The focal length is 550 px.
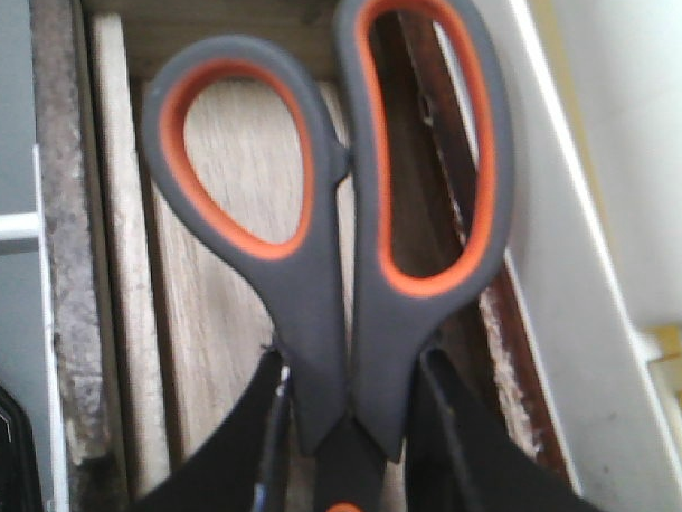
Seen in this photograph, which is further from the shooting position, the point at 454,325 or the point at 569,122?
the point at 454,325

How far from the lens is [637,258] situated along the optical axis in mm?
98

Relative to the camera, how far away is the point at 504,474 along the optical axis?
68 millimetres

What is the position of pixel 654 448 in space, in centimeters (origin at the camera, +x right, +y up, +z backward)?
(5.7, -3.5, -10.1)

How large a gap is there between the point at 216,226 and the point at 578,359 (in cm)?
7.6

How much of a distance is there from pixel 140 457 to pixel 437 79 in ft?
0.354

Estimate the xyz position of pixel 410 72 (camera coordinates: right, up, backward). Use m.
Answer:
(0.018, 0.047, -0.139)

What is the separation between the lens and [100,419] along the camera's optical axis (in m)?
0.104

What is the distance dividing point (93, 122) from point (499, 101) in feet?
0.314

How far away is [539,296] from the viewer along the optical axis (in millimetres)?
117

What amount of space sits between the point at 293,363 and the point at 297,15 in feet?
0.428

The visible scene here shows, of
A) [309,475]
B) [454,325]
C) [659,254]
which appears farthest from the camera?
[454,325]

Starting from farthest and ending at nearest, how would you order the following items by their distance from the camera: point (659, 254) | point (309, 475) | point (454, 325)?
point (454, 325) → point (659, 254) → point (309, 475)

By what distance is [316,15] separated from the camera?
7.25 inches

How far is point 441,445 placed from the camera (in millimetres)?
79

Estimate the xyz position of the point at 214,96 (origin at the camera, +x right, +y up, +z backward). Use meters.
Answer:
(-0.041, 0.051, -0.176)

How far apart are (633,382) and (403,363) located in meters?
0.044

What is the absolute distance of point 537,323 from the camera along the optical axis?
0.119 metres

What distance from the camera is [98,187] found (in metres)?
0.128

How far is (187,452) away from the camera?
0.135 m

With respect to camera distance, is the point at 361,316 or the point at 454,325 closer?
the point at 361,316

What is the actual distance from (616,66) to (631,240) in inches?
1.22
